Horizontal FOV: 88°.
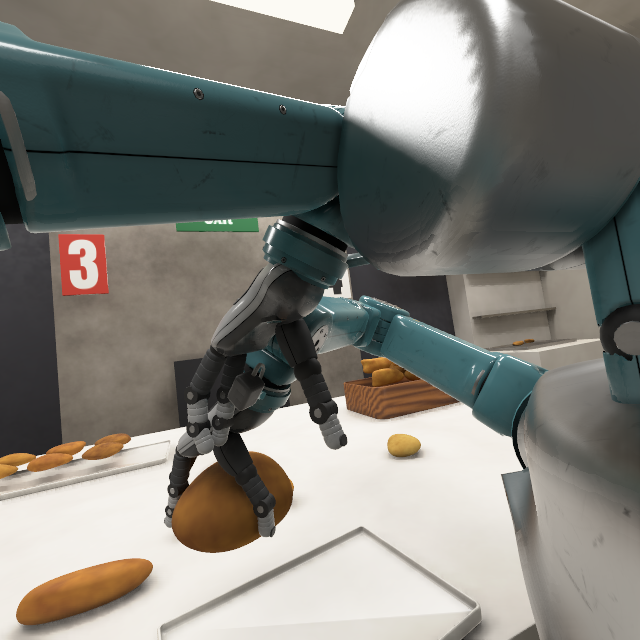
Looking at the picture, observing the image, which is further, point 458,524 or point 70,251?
point 70,251

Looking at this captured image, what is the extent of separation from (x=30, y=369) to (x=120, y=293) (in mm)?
825

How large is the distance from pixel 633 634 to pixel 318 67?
3.690 metres

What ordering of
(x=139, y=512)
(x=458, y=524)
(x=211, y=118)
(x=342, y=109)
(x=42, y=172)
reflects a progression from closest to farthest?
(x=42, y=172)
(x=211, y=118)
(x=342, y=109)
(x=458, y=524)
(x=139, y=512)

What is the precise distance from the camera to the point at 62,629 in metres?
0.464

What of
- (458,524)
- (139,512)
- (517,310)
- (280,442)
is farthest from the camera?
(517,310)

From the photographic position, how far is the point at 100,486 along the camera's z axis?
1.031 m

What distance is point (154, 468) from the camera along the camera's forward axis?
44.99 inches

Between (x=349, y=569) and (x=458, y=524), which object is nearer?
(x=349, y=569)

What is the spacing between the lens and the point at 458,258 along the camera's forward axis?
0.134 meters

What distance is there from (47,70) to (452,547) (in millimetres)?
690

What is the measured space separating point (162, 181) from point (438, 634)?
52.2 cm

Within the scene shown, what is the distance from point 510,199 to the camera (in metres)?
0.111

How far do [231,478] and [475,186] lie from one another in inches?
13.43

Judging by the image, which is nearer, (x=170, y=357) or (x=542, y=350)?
(x=170, y=357)

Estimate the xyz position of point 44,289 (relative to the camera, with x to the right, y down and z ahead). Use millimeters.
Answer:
(-2015, -223, 2388)

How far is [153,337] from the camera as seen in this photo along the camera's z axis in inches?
93.07

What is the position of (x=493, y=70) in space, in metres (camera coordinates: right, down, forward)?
(0.052, -0.074, 0.097)

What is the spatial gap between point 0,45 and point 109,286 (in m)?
2.619

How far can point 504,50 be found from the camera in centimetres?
9.6

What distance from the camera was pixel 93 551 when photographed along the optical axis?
65.8 cm

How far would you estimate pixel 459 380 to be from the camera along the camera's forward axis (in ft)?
1.384

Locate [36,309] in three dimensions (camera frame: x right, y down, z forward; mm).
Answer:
(-2047, -76, 2358)
